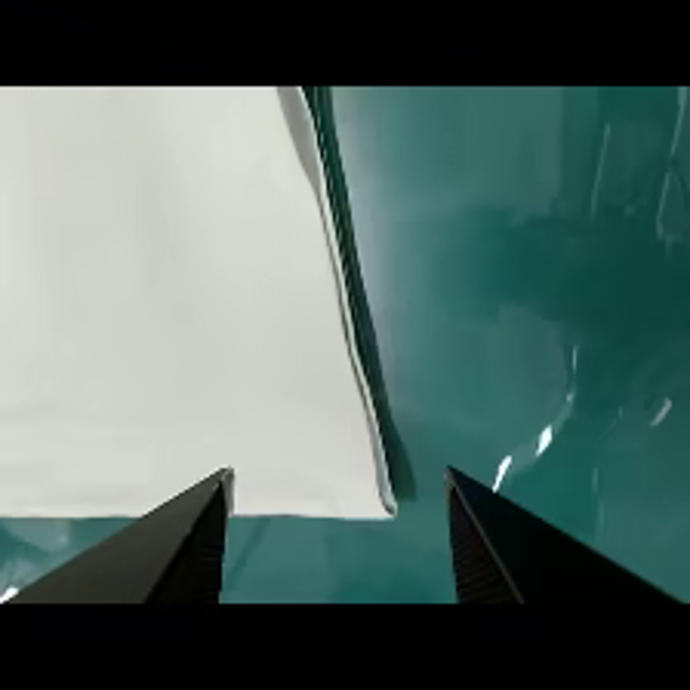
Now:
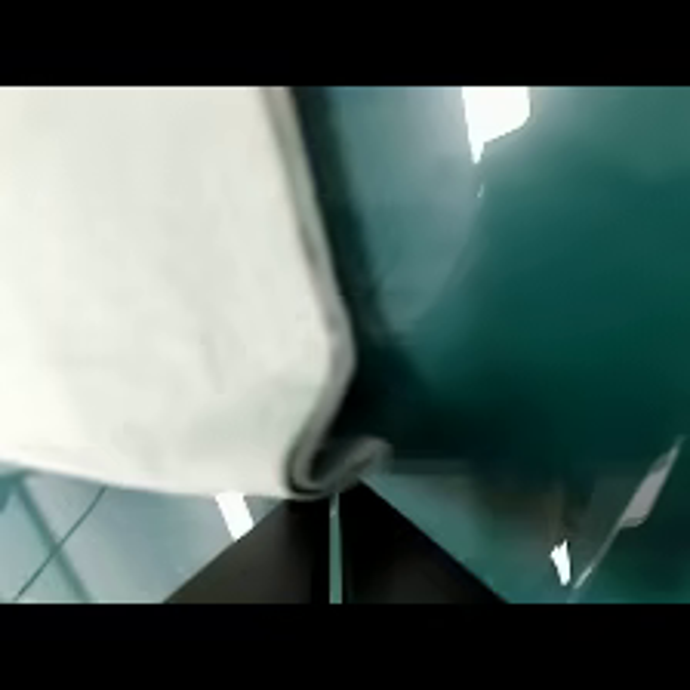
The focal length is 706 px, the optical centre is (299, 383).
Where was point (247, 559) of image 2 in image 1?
on the gripper
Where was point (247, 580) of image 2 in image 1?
on the gripper
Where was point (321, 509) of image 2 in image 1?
on the gripper
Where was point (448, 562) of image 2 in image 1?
on the gripper
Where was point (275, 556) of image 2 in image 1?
on the gripper
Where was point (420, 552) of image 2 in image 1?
on the gripper
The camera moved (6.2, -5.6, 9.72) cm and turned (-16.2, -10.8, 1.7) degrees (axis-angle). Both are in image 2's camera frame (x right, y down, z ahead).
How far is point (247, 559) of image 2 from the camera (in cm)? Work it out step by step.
Match in image 1: it moves with the camera, so can't triangulate
Depth ~ 11.8 cm
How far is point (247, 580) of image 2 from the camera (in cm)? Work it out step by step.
Match in image 1: it moves with the camera, so can't triangulate
Depth ~ 11.1 cm
